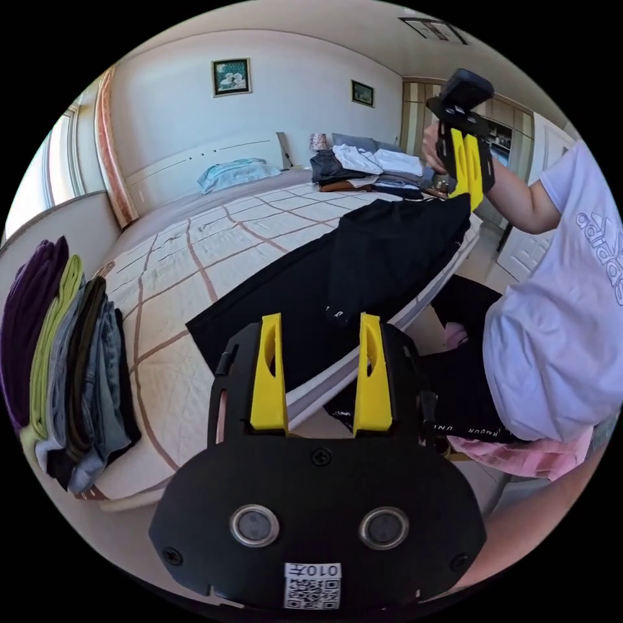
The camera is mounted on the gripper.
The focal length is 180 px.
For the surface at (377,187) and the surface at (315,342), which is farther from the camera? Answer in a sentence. Ranking the surface at (377,187) and the surface at (315,342) by depth, the farther comes out as the surface at (377,187).
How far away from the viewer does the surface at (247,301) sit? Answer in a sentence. The surface at (247,301) has a depth from the camera of 29.1 centimetres.
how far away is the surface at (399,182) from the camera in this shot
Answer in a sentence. From the lens, the surface at (399,182) is about 74.7 centimetres away.
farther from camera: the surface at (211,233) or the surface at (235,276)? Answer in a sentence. Depth comparison of the surface at (211,233) and the surface at (235,276): the farther is the surface at (211,233).
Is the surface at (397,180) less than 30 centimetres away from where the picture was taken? nope
